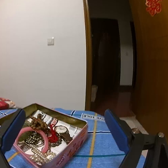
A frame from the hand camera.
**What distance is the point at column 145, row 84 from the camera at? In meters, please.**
Around 1.186 m.

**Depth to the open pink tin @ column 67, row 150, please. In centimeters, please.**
About 15.2 cm from the camera.

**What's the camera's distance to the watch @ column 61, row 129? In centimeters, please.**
It's roughly 24.1 cm from the lens.

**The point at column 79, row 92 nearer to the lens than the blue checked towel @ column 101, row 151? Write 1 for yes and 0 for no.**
0

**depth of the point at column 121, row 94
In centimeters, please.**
Around 254.8 cm.

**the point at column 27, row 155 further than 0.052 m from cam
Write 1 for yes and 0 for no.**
1

